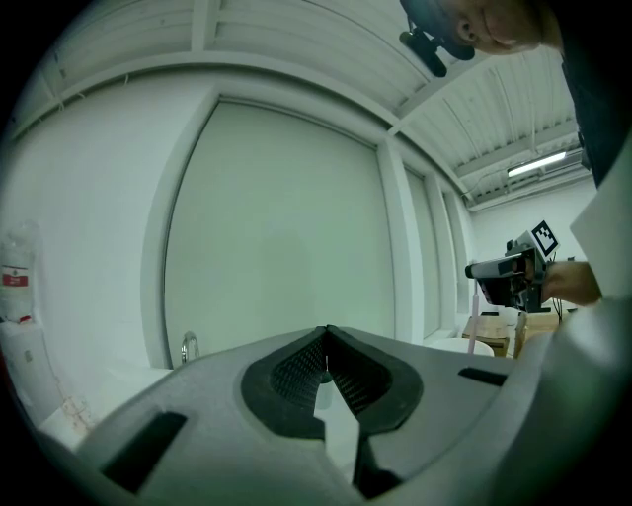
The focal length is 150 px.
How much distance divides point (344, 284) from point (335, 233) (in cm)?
34.0

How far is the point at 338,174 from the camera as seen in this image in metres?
1.09

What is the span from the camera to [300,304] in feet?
2.66

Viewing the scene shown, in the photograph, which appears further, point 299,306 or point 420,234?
point 420,234

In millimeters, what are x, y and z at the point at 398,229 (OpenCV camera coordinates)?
(691, -198, 1191)

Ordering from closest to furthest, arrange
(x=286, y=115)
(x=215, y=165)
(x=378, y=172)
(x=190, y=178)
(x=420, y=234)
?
1. (x=190, y=178)
2. (x=215, y=165)
3. (x=286, y=115)
4. (x=378, y=172)
5. (x=420, y=234)

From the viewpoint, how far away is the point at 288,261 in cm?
82.1

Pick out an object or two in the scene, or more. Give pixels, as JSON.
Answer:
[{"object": "toothbrush", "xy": [472, 332]}]

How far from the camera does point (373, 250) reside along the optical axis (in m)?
1.13

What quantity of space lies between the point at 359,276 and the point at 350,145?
120.1 cm

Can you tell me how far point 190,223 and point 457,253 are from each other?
11.236 ft

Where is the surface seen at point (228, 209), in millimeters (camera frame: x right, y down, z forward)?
(-485, -236, 718)

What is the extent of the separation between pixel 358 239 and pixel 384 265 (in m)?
0.33

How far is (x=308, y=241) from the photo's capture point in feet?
2.93

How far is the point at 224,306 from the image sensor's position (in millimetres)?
643

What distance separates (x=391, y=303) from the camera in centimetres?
114.7

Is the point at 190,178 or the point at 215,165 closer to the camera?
the point at 190,178

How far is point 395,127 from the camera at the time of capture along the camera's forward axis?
1.20 metres
